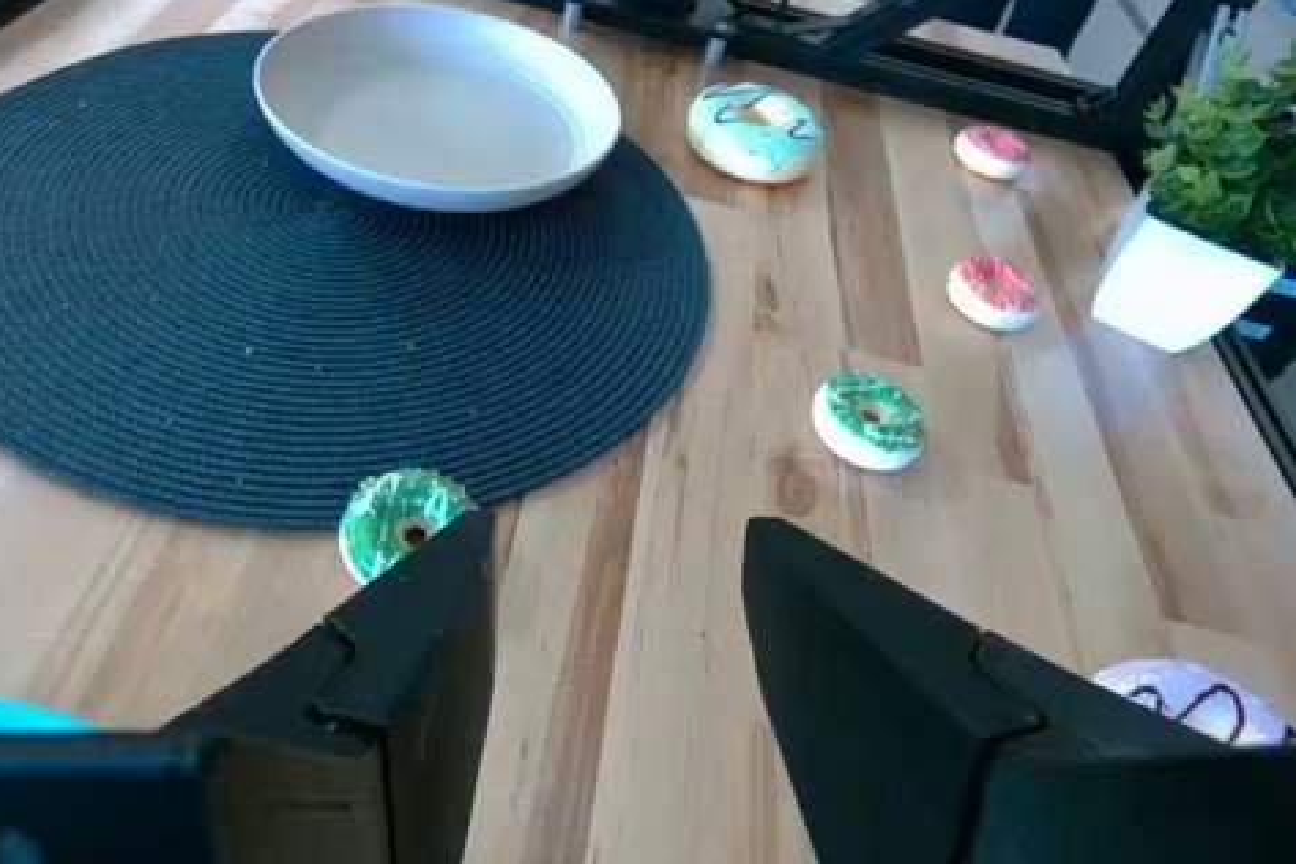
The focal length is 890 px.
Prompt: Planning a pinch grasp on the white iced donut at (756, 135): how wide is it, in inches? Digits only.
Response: 3.2

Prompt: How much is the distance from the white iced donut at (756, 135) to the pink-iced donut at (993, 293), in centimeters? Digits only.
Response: 16.4

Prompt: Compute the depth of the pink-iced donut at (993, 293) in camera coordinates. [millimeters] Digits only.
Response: 479

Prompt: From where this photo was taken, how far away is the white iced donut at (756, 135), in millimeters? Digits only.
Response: 529

